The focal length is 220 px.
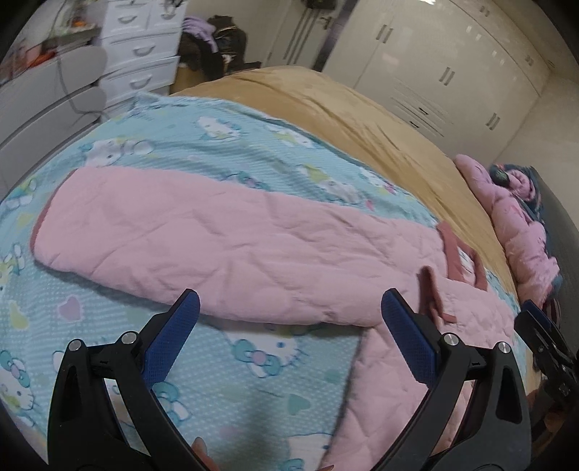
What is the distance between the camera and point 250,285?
200 mm

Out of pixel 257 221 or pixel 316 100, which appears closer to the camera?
pixel 257 221

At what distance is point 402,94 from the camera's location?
6.139 ft

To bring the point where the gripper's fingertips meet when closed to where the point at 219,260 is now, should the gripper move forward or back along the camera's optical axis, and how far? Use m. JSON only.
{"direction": "forward", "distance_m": 0.074}

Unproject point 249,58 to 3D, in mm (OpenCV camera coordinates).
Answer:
(-528, -2266, 2253)

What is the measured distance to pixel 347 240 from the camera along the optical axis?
29.2 centimetres

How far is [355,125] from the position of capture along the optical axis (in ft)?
2.365

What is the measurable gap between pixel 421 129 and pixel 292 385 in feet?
9.043

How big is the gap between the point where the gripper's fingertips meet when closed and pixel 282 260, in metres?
0.101

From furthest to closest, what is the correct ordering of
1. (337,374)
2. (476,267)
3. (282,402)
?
(476,267)
(337,374)
(282,402)

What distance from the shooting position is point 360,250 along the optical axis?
0.958ft

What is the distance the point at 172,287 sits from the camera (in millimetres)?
174

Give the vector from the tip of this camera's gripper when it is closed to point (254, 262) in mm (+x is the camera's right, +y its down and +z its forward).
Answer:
(-34, -3, 86)

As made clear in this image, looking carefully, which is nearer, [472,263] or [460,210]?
[472,263]

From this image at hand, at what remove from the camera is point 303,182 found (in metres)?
0.369

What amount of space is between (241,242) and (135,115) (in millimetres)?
386

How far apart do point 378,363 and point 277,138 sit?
43.4 cm

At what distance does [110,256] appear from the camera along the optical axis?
15.6 centimetres

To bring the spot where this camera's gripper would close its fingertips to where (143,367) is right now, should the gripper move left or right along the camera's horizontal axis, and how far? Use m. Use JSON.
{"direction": "left", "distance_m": 0.049}

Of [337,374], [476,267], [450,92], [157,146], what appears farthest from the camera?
[450,92]

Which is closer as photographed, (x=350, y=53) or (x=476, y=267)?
(x=476, y=267)

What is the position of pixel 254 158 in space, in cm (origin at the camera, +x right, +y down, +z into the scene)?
(-5.9, -12.3, 36.0)

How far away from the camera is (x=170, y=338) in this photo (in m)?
0.076

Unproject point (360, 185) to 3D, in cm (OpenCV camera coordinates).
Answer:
(15.4, -9.8, 45.9)

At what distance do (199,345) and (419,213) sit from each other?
53.6 centimetres

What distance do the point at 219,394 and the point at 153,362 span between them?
0.142 metres

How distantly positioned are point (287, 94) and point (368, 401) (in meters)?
0.794
